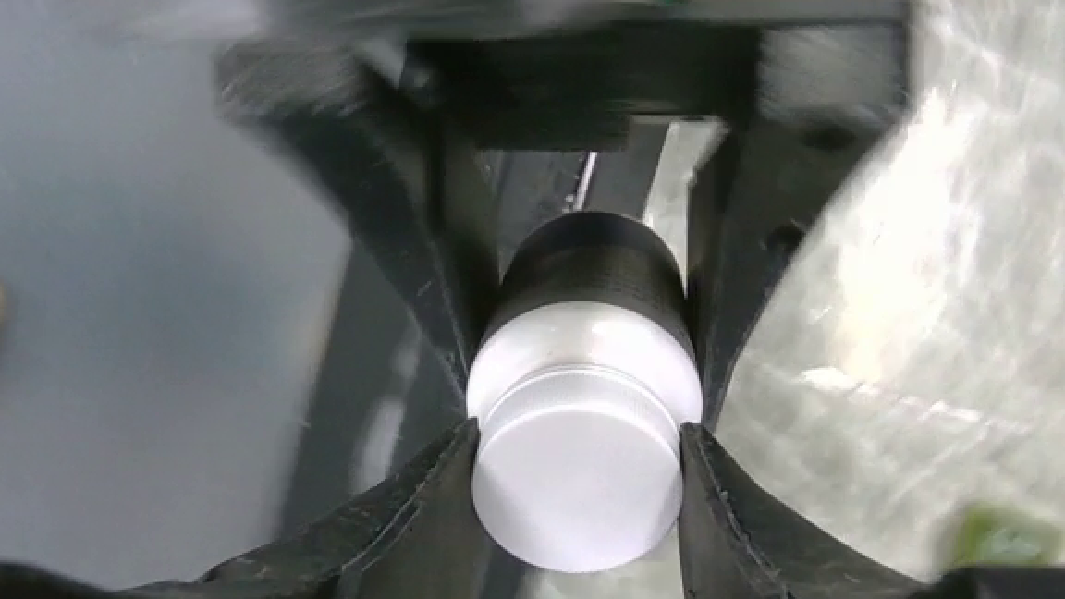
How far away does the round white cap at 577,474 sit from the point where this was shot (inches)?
5.1 in.
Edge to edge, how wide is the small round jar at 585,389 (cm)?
4.8 cm.
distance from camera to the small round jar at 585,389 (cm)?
12.8 cm.
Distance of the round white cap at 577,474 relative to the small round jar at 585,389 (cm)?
1.5 cm.
